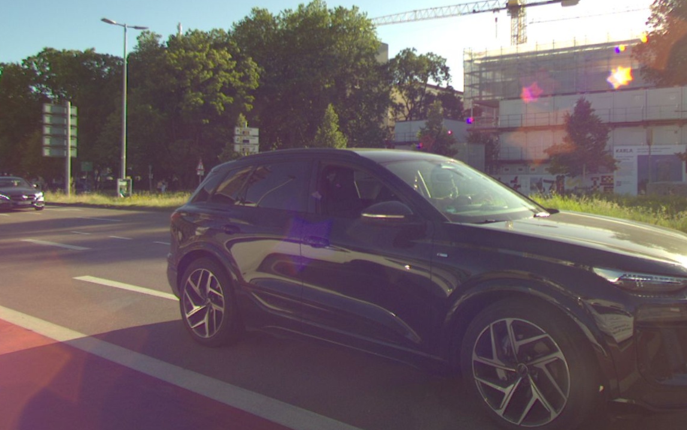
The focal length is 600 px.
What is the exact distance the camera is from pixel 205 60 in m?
67.2

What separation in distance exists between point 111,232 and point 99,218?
595 cm

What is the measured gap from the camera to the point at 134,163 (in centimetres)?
5938

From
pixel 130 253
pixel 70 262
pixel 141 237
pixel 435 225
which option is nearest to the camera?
pixel 435 225

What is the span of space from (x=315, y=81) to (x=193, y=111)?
1909 centimetres

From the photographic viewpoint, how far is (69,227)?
17.7 m

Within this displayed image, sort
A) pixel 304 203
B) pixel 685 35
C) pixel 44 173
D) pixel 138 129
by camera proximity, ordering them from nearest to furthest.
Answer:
1. pixel 304 203
2. pixel 685 35
3. pixel 138 129
4. pixel 44 173

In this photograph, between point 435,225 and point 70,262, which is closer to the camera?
point 435,225

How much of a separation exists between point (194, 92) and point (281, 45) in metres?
19.8

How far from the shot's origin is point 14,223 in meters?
20.1

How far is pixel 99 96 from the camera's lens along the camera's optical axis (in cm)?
7896

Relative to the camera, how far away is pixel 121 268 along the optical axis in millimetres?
9770

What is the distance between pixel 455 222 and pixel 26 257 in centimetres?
992

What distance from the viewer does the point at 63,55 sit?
74.1 m

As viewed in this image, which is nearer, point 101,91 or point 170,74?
point 170,74

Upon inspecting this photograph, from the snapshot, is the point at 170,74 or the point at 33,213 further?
the point at 170,74

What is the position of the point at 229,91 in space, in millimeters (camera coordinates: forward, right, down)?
(68096, -13177, -13861)

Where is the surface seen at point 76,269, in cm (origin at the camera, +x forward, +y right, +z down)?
(971, -425, 83)

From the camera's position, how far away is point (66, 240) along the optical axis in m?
14.2

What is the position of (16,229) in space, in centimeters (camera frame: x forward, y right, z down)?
(1730, -930, 38)

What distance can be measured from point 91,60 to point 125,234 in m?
68.4

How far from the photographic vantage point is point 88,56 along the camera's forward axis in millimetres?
74717

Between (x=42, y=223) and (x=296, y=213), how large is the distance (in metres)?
17.5
